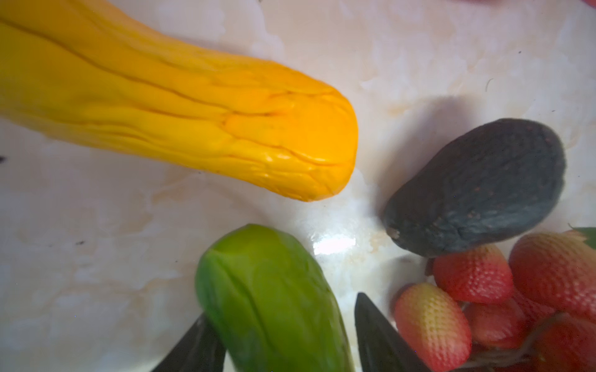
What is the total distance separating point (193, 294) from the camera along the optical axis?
0.10 meters

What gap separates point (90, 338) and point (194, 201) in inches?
2.71

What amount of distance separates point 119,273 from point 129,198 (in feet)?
0.10

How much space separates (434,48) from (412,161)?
0.208 feet

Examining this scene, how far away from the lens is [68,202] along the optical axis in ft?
0.27

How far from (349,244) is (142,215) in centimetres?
10.6

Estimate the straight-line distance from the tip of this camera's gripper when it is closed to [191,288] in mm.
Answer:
47

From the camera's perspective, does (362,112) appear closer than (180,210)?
No

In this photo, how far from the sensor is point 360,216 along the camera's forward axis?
122mm

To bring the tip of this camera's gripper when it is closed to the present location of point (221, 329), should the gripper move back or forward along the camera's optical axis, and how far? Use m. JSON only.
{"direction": "back", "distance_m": 0.018}

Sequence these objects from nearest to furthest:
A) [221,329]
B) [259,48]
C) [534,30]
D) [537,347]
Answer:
[221,329] → [259,48] → [537,347] → [534,30]

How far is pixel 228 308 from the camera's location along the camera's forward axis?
0.246 ft

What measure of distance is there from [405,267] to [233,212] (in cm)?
11.6

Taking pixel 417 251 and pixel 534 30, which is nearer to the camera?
pixel 417 251

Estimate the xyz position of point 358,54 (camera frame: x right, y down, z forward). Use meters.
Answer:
(0.036, -0.065, 0.111)

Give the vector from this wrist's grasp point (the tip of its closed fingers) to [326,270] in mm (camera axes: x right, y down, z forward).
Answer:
(21, -6, 25)

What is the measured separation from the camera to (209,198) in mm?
97

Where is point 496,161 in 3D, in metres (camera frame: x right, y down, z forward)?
(0.093, -0.010, 0.094)

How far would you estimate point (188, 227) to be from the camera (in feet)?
0.31

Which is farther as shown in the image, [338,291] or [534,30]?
[534,30]

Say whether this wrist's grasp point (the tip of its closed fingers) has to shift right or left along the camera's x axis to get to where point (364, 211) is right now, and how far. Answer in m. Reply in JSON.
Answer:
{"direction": "right", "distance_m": 0.044}

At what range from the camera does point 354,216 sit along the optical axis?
121mm

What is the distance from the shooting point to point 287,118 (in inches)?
2.37

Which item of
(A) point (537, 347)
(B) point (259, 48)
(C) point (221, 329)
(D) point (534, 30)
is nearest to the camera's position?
(C) point (221, 329)

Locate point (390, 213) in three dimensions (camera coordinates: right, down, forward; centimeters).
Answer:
(5.3, 1.4, 11.1)

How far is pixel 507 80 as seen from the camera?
14.5cm

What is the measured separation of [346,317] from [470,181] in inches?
3.79
